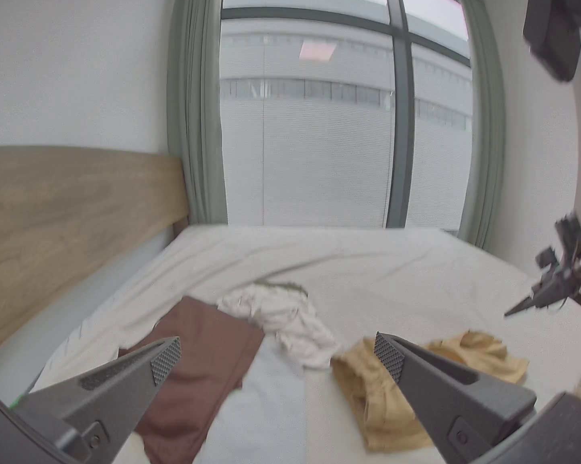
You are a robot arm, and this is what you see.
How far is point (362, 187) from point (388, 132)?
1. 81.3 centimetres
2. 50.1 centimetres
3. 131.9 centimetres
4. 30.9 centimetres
2
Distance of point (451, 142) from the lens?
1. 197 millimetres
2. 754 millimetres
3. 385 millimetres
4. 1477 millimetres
4
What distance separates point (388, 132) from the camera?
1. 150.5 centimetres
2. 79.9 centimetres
1
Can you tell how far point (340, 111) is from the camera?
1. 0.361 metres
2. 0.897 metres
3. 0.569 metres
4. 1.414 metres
4
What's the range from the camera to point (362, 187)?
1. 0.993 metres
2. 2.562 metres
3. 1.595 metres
3
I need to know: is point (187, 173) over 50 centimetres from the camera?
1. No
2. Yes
2
